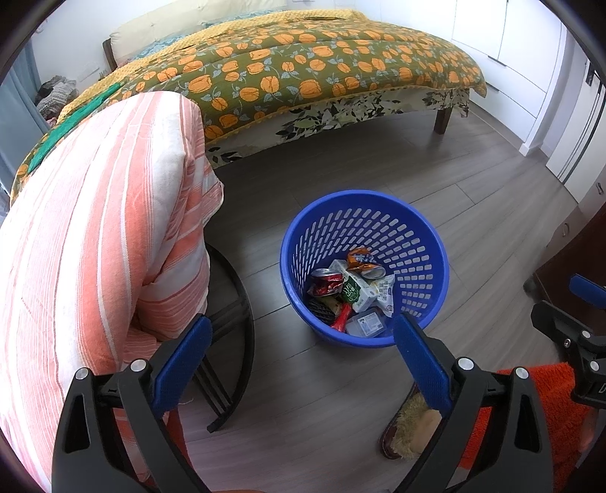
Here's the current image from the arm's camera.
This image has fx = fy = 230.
the orange flowered quilt located at 322,71 camera depth (centimeters) = 40
viewer distance to the blue perforated basket located at 412,223 (centimeters) = 36
distance from camera to the spot at pixel 313,398 (centimeters) = 45
distance camera to the spot at pixel 150,335 (centimeters) = 20
